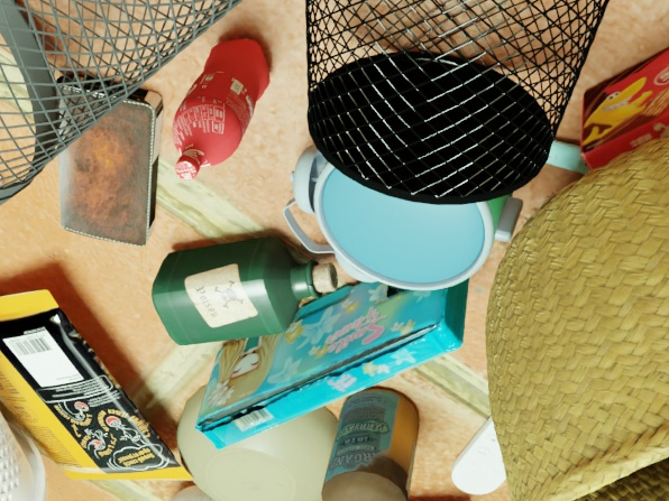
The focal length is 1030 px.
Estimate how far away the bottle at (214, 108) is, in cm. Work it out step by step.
Opposite edges: (250, 38), (183, 179)
Actual size ~ 9.5 cm
Size in pixels = sqrt((250 - 183)**2 + (179 - 38)**2) = 156 px
Distance from the camera = focal length * actual size / size in pixels = 1030 * 9.5 / 156 = 62.7 cm
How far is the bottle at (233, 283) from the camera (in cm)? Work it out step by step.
Opposite edges: (152, 301), (337, 275)
Actual size ~ 13.9 cm
Size in pixels = sqrt((337 - 152)**2 + (301 - 275)**2) = 187 px
Distance from the camera = focal length * actual size / size in pixels = 1030 * 13.9 / 187 = 76.6 cm
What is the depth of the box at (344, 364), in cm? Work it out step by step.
Opposite edges: (202, 402), (467, 290)
Actual size ~ 21.4 cm
Size in pixels = sqrt((467 - 202)**2 + (402 - 290)**2) = 288 px
Distance from the camera = focal length * actual size / size in pixels = 1030 * 21.4 / 288 = 76.5 cm
